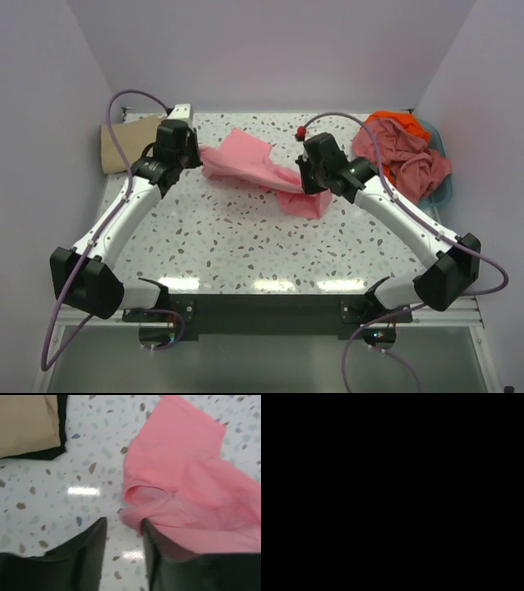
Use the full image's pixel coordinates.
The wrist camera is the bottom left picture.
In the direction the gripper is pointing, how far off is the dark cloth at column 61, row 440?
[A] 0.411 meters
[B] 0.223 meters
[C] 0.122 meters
B
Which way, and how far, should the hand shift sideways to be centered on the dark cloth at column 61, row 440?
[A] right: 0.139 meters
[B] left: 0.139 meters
B
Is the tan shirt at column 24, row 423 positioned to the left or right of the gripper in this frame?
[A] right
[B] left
B
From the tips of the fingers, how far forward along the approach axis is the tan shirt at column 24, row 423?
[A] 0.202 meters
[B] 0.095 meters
A
